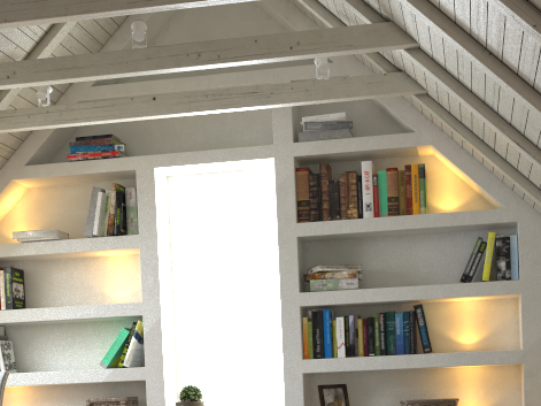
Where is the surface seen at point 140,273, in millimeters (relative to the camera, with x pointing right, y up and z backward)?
(-642, -344, -5050)

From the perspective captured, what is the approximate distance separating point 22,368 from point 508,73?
321 centimetres

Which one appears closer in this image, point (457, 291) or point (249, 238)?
point (457, 291)

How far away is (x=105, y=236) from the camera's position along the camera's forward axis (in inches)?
204

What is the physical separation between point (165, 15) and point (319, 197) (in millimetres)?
1236

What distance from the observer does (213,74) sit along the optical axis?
17.6 feet

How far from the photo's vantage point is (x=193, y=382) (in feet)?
17.1

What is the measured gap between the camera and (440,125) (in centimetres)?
479

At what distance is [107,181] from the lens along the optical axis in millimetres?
5375

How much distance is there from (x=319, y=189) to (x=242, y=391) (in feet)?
3.70

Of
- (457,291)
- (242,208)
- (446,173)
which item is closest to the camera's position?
(457,291)

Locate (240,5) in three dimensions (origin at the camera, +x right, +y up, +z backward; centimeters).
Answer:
(-15, 96, -538)

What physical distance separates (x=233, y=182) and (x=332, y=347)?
102cm

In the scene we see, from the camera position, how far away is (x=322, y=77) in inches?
176

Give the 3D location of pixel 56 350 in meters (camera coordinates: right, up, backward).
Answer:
(-1.12, -0.76, -5.29)

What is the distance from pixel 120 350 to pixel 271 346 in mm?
771

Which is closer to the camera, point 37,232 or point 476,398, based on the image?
point 476,398

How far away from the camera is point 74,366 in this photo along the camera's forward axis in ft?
17.2

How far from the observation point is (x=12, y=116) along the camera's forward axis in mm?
4722

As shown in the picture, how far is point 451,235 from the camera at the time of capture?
196 inches

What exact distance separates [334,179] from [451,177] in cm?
57

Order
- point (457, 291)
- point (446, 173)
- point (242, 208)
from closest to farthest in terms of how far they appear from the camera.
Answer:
point (457, 291) → point (446, 173) → point (242, 208)
